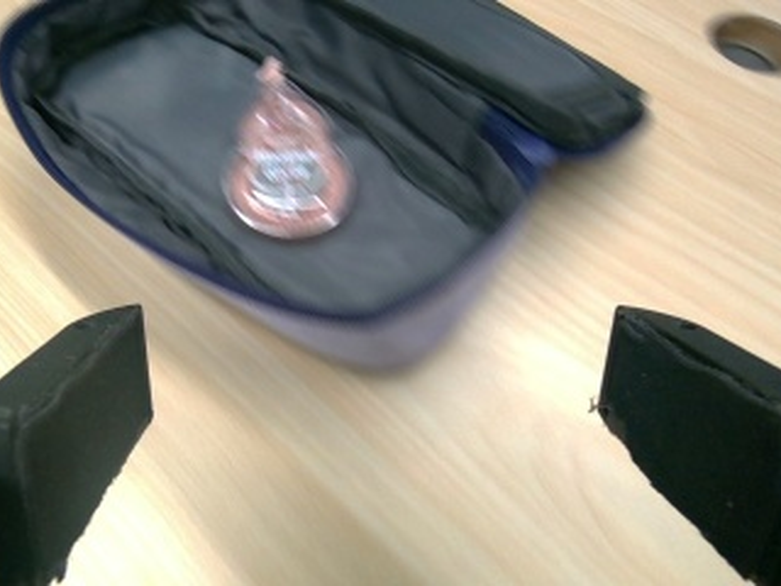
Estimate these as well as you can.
width of the correction tape near <289, 177>, in millimetres?
Answer: 51
The pouch near <460, 98> is how far from the camera, in millimetres?
Answer: 210
What is the true 3D distance from the pouch near <460, 98> to the correction tape near <289, 177>, in millimetres?
Answer: 77
